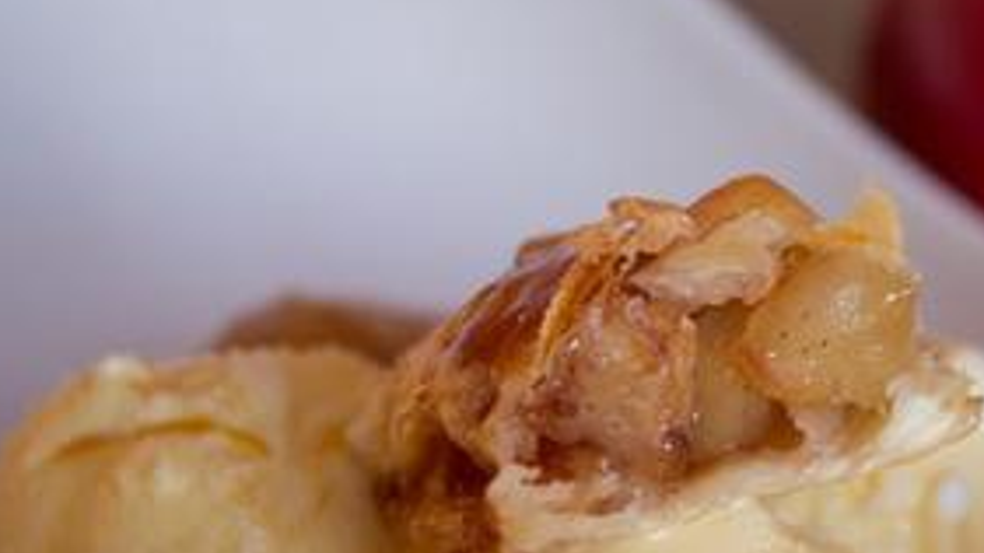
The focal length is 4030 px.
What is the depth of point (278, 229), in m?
0.480
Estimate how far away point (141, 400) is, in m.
0.390
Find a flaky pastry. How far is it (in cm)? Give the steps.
Location: (656, 379)
Opposite edges: (376, 470), (915, 295)
Size in pixels = √((915 - 376)² + (470 - 295)²) = 567 px
Actual size ≈ 4.8 cm
Distance from the camera = focal length × actual size / size in pixels = 4030 × 4.8 / 567 = 34.1 cm
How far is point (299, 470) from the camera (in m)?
0.380
